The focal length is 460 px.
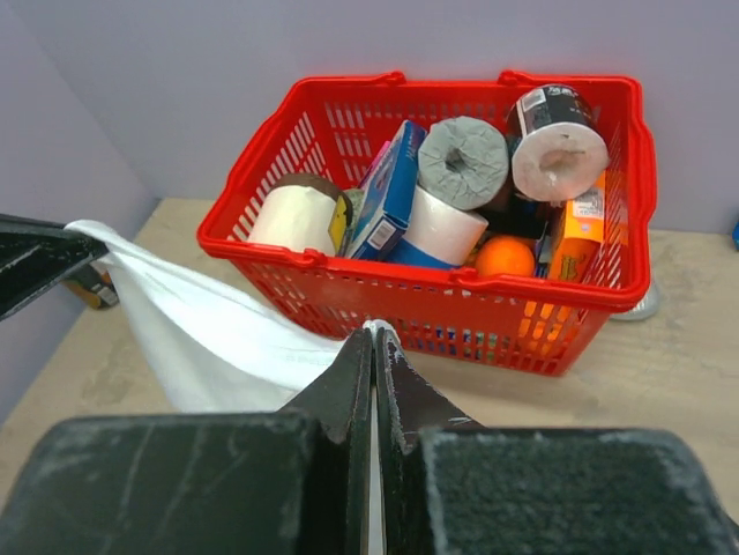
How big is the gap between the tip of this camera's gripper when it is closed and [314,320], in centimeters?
48.1

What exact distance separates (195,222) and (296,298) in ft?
1.378

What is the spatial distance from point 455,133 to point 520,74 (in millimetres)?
123

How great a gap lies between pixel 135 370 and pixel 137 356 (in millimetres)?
24

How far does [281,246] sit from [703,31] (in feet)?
1.621

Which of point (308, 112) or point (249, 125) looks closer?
point (308, 112)

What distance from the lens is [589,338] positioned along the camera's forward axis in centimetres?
45.6

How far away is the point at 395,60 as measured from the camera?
0.590m

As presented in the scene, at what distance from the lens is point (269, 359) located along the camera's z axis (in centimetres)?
22.6

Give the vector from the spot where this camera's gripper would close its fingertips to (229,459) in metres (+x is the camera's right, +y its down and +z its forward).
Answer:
(-0.009, -0.006, -0.118)

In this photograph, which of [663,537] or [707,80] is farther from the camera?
[707,80]

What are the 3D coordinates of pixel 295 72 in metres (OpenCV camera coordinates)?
(-0.119, -0.301, 0.641)

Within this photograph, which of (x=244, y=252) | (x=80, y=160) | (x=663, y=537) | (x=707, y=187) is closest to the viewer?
(x=663, y=537)

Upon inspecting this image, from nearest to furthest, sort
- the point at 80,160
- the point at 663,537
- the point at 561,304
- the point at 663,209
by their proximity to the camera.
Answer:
1. the point at 663,537
2. the point at 561,304
3. the point at 663,209
4. the point at 80,160

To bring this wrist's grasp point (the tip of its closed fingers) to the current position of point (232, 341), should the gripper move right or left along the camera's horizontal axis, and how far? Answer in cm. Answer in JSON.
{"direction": "left", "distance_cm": 7.6}

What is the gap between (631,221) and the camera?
409mm

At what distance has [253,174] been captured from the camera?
560 mm

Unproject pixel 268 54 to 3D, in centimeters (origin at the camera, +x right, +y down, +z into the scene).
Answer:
(-15.4, -32.0, 62.9)

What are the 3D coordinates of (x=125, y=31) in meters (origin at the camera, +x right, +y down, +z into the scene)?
(-0.369, -0.368, 0.653)

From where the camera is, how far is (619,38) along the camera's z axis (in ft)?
1.634

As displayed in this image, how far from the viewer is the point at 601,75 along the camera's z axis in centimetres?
53.2

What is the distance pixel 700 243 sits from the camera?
2.137 ft

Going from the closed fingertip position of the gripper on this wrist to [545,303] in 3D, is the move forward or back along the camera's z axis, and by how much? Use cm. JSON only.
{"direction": "forward", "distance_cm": 24.0}

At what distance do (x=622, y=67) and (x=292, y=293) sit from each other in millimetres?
470

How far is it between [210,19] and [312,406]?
2.230 ft

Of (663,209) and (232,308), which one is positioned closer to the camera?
(232,308)

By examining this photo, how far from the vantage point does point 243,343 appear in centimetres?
23.7
